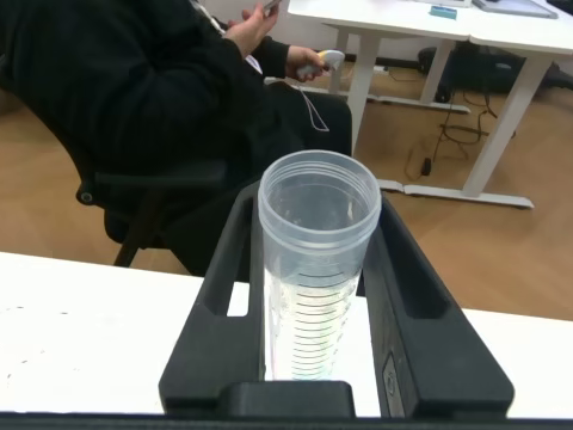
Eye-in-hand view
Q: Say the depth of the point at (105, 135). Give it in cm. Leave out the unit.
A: 58.1
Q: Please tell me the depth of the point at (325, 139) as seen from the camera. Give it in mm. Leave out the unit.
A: 1015
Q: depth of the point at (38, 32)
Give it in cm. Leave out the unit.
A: 51.2
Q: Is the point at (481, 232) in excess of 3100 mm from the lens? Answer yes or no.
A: no
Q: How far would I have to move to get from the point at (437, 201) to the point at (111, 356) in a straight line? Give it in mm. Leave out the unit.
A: 1644
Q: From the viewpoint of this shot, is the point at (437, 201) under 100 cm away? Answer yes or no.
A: no
